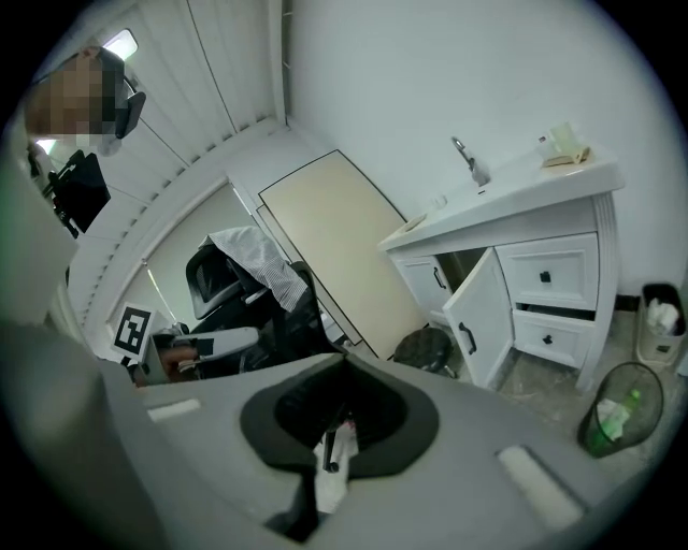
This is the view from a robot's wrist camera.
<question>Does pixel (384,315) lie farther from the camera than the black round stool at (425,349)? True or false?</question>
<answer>True.</answer>
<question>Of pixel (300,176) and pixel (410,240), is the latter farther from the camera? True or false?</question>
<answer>False.</answer>
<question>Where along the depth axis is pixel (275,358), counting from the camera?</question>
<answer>~50.6 centimeters.</answer>
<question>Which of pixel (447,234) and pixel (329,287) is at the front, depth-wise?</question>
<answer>Pixel (447,234).</answer>
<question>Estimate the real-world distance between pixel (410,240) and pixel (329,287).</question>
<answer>~72.2 centimeters.</answer>
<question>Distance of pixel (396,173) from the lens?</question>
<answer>~108.0 centimeters.</answer>
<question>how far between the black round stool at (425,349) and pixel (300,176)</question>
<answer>~165.7 centimeters.</answer>
